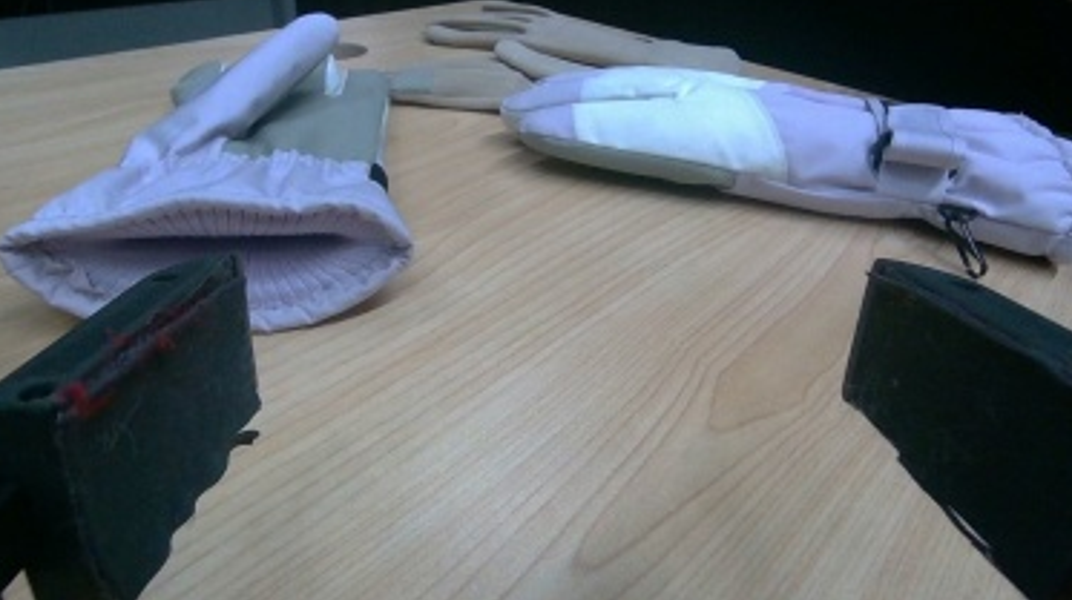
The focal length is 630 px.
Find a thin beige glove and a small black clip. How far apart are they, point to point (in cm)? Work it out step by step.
Thin beige glove: at (581, 41), depth ≈ 46.3 cm
Small black clip: at (955, 213), depth ≈ 25.4 cm
Difference across the image ≈ 18.9 cm
Depth difference = 46.3 - 25.4 = 20.9 cm
Straight-line distance = √(difference across the image² + depth difference²) = √(18.9² + 20.9²) = 28.2 cm
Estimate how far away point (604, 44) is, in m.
0.459
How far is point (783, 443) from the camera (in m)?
0.169
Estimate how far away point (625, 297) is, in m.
0.223
